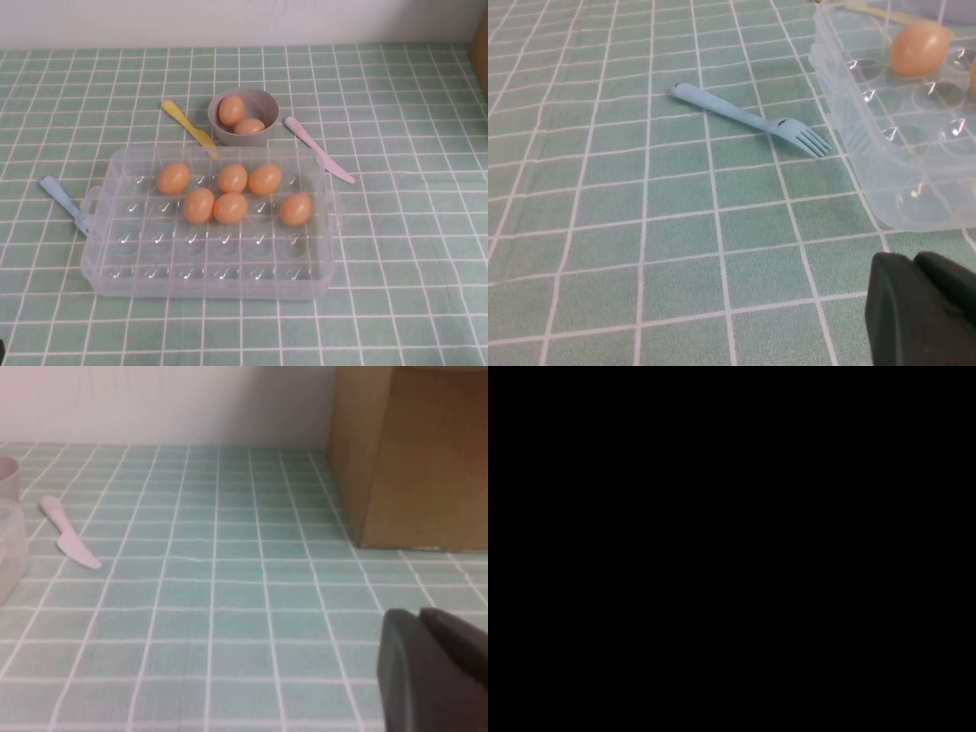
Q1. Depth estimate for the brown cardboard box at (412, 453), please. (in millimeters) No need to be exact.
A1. 419

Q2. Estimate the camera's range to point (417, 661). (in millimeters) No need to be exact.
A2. 86

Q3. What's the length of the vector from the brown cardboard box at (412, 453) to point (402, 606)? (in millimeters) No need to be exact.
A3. 139

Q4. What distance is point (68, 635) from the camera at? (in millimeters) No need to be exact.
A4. 356

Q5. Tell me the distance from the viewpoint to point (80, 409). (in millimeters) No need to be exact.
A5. 706

